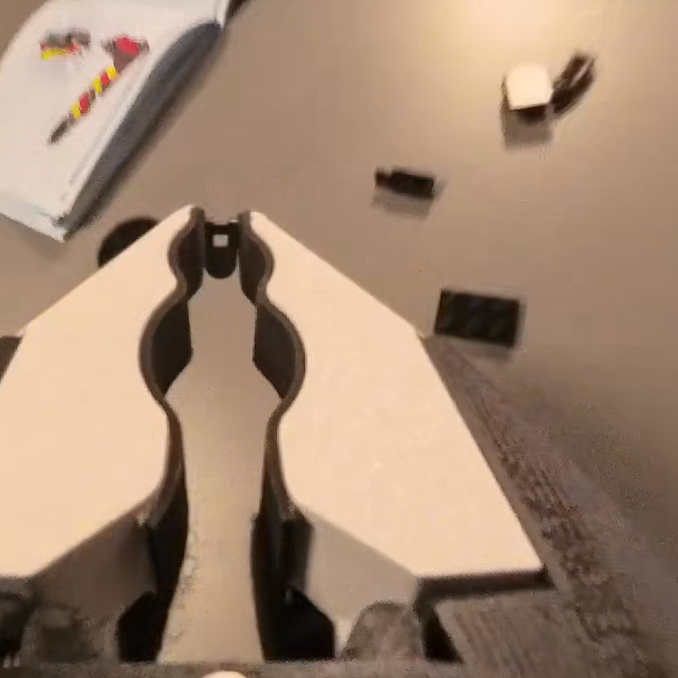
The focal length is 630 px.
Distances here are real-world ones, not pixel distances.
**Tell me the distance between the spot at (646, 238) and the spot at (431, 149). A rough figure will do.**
8cm

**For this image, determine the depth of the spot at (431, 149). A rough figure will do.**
25cm

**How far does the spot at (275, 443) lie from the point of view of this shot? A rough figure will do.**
8cm

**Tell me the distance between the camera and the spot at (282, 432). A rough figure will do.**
8cm

